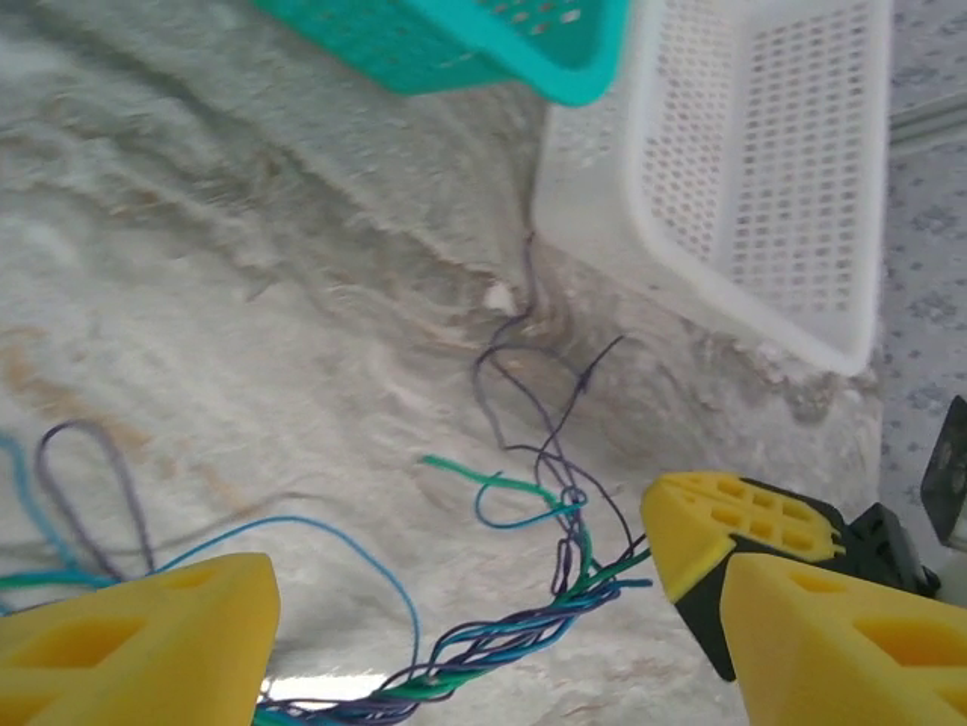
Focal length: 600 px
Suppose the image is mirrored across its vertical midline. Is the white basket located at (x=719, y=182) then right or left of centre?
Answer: left
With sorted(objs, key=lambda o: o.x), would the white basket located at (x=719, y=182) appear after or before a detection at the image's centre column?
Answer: after
